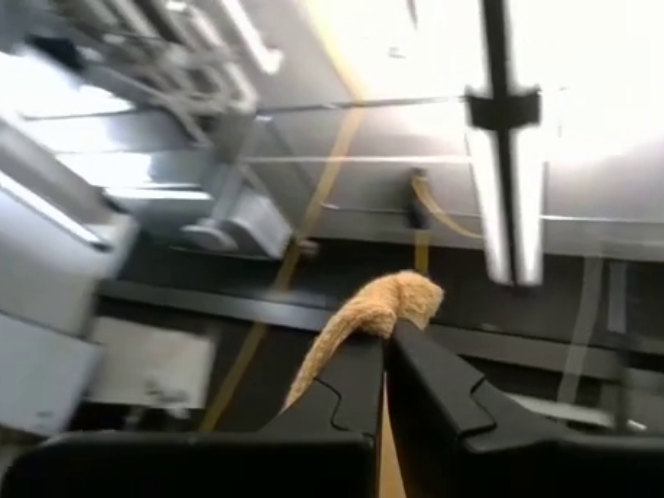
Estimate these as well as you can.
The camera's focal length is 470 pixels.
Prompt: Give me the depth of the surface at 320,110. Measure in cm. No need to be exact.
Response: The depth is 267 centimeters.

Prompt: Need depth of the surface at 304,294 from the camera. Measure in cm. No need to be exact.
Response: Depth: 362 centimeters.

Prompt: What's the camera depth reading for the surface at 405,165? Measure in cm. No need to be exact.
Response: I'd estimate 285 centimeters.

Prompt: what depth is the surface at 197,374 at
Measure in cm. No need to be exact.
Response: Maybe 374 centimeters.

